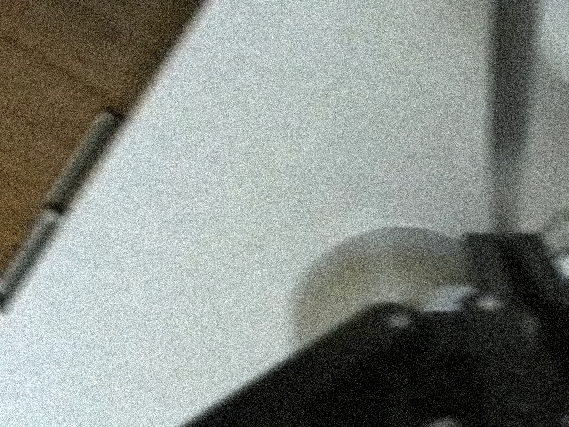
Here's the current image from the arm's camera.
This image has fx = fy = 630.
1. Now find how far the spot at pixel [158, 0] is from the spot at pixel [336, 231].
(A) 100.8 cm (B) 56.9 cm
(A) 100.8 cm
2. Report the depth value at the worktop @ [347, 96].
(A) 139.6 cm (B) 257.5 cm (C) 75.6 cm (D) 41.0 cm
(D) 41.0 cm
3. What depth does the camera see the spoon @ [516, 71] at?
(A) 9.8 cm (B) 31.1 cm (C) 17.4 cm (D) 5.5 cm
(C) 17.4 cm
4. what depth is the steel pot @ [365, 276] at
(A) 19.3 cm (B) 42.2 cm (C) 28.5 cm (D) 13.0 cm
(B) 42.2 cm
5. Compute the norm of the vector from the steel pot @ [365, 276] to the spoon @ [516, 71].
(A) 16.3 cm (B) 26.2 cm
(B) 26.2 cm
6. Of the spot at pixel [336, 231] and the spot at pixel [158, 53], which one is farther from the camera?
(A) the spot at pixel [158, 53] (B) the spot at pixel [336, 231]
(A) the spot at pixel [158, 53]
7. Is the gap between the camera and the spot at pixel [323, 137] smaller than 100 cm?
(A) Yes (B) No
(A) Yes
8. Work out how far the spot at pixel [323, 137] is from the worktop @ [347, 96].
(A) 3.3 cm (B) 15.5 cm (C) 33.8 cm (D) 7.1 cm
(A) 3.3 cm
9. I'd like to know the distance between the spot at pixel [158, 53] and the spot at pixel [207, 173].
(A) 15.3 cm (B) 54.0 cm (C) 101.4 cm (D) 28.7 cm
(C) 101.4 cm
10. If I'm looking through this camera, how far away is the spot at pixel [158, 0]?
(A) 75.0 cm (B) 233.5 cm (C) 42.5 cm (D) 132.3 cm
(D) 132.3 cm
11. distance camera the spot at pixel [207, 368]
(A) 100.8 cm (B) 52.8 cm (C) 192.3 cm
(B) 52.8 cm
